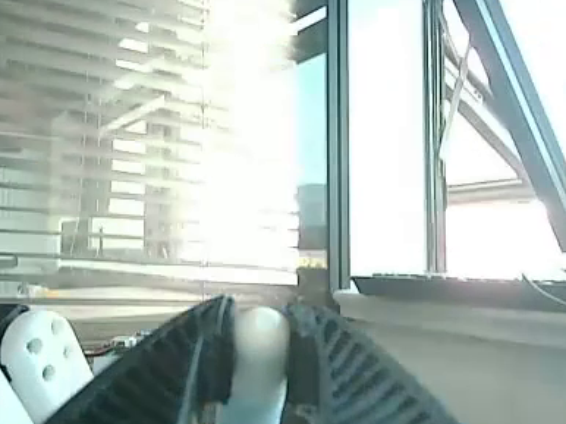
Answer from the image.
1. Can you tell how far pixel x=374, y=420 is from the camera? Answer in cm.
Maybe 9.6 cm.
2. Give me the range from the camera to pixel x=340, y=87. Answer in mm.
It's roughly 893 mm from the lens.
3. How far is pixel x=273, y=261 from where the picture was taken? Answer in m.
It's roughly 0.866 m from the lens.
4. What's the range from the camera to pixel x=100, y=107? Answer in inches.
Around 30.3 in.
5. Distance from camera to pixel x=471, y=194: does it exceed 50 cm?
Yes.
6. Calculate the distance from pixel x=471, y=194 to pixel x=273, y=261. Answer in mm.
It comes to 327 mm.
